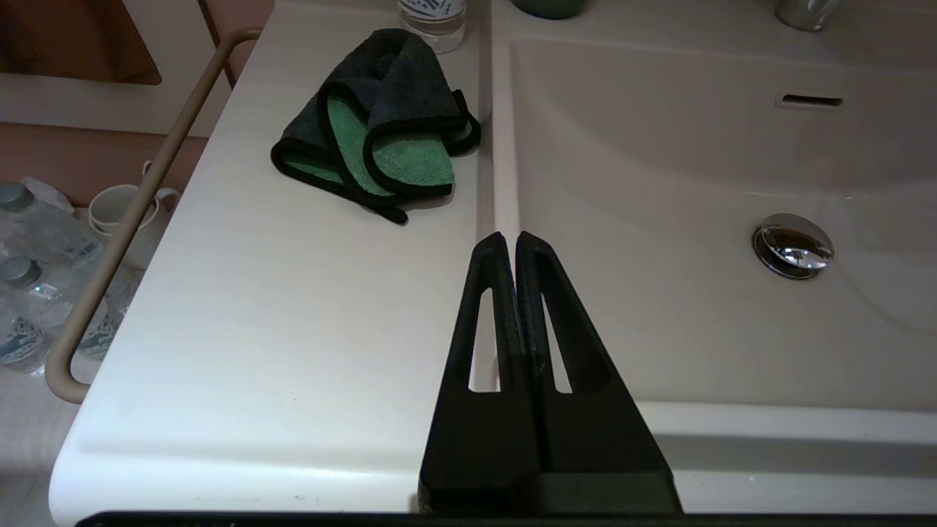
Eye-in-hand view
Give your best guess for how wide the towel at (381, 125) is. About 5.1 in.
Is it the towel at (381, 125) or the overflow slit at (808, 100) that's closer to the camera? The towel is in front.
